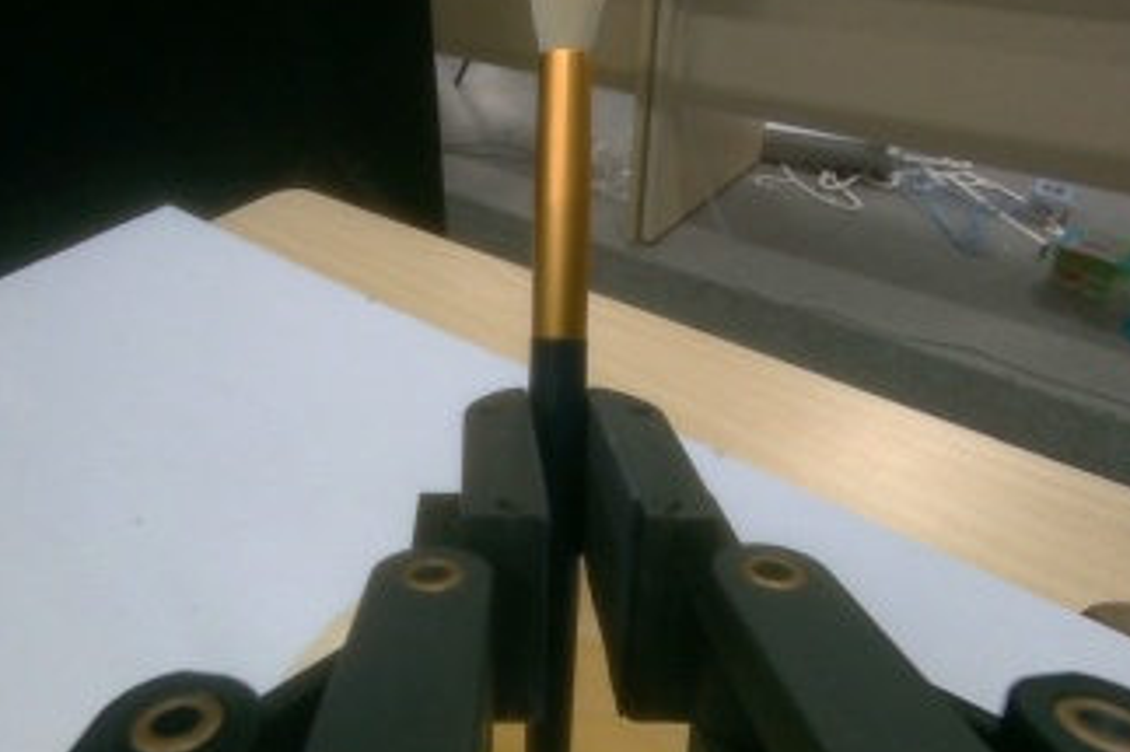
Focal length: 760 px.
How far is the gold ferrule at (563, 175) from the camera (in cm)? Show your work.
Real size ≈ 3.4 cm
Endpoints: (558, 338), (567, 51)
Size in the image = √((567 − 558)² + (338 − 51)²) = 287 px
Depth = focal length × real size ÷ size in the image = 760 × 3.4 ÷ 287 = 9.0 cm
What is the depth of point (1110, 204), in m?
1.697
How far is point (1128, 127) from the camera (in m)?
1.141
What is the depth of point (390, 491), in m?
0.296
